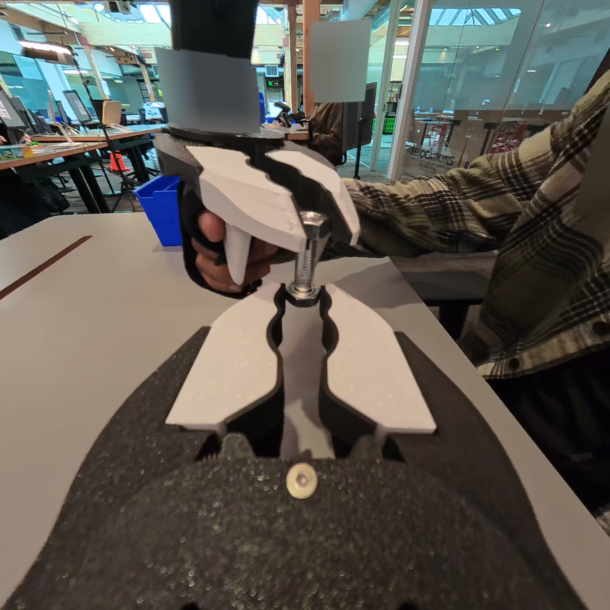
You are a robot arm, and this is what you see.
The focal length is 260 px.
Q: Given the spot at (565,329) and the spot at (495,37), return the one closer to the camera.
A: The spot at (565,329).
Q: Estimate the camera's range to the spot at (325,292). A rough figure will do. Say it as you would aloud.
A: Twelve centimetres.
Q: Range to the spot at (172,210)? A rough figure will do. Say it as you would aloud.
A: Forty-four centimetres.
Q: Can you tell me which is farther away, the spot at (380,205) or the spot at (567,46)?
A: The spot at (567,46).
Q: Less than 200 centimetres between the lens and the spot at (431,26)?
A: No.
Q: Measure the spot at (567,46) to the spot at (431,26), straight line. A rough figure will do. Say it as you would aloud.
A: One hundred sixty-eight centimetres.
Q: Could you tell me how far apart the spot at (565,329) and the spot at (495,37) really are? A rough figure will do. Say it as you would aloud.
A: Three hundred eighty-six centimetres.
